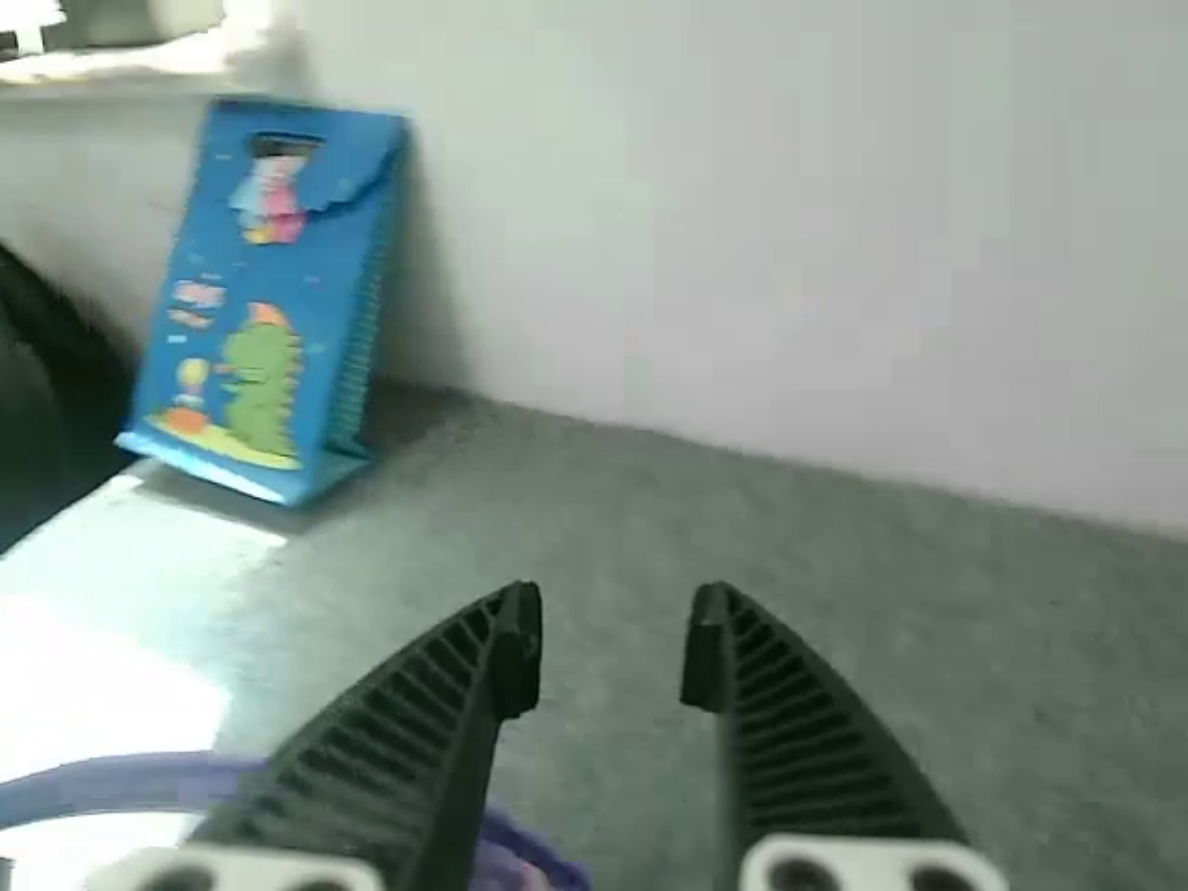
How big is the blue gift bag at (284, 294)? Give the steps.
Real size ≈ 26.8 cm
Edge pixels: (232, 489), (334, 109)
Size in the image = √((334 − 232)² + (489 − 109)²) = 393 px
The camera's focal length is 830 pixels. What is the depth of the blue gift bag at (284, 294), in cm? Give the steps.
Depth = focal length × real size / size in the image = 830 × 26.8 / 393 = 56.6 cm
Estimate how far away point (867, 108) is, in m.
0.404
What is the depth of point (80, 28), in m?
0.584
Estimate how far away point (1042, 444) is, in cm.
45.8
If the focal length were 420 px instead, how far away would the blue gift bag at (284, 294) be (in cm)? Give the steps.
Depth = focal length × real size / size in the image = 420 × 26.8 / 393 = 28.6 cm
